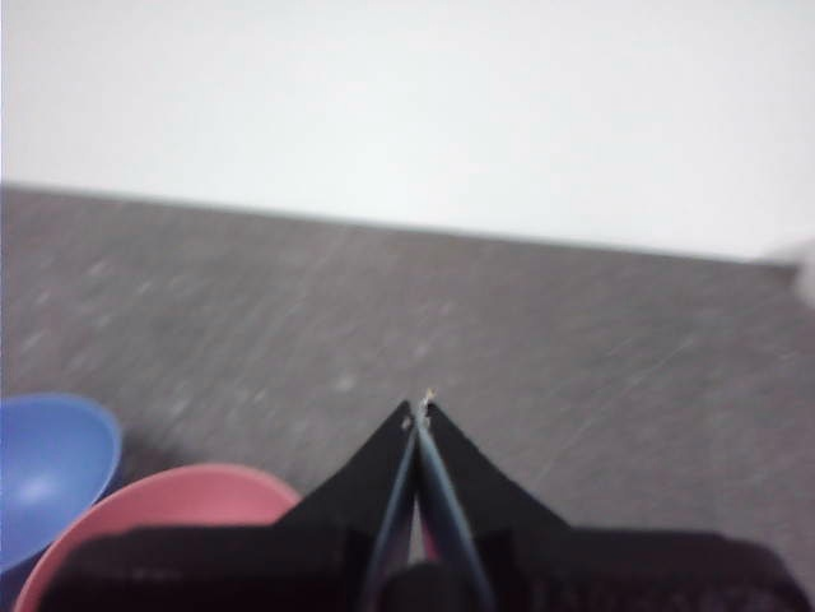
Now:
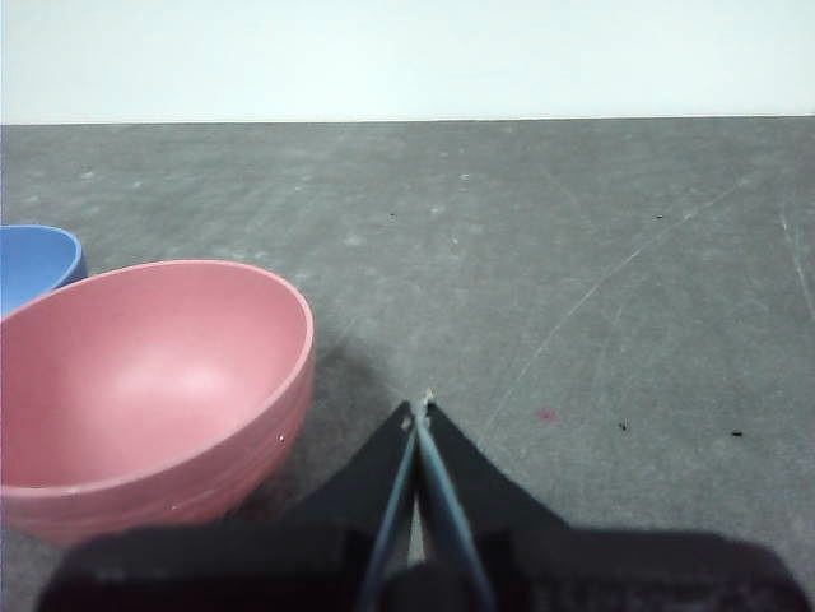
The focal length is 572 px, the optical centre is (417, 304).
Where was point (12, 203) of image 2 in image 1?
[25, 299]
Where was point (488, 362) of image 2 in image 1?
hidden
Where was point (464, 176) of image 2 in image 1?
[446, 307]
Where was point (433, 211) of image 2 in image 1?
[418, 350]
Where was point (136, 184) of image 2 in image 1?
[145, 286]
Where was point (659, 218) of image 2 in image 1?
[609, 381]
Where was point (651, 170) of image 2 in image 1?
[608, 318]
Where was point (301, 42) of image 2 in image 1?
[305, 149]
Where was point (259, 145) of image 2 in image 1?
[259, 244]
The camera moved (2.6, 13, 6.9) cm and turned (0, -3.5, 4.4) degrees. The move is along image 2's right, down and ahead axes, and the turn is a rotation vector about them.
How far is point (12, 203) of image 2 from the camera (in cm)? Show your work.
Match in image 1: (25, 299)
Lens distortion: small
Without the rotation = (25, 299) rotated by (0, 3.5, -4.4) degrees = (75, 327)
Shift in y = 327 − 203 = 124 px
Pixels from centre = 327 − 304 = 23 px
Depth = (focal length × move down − pixels from centre × move ahead) / shift = (572 × 13 − 23 × 6.9) / 124 = (7436 − 158.7) / 124 = 7277.3 / 124 = 58.7 cm
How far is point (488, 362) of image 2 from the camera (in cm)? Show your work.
Match in image 1: hidden, so can't triangulate
Depth by eye ≈ 33.6 cm
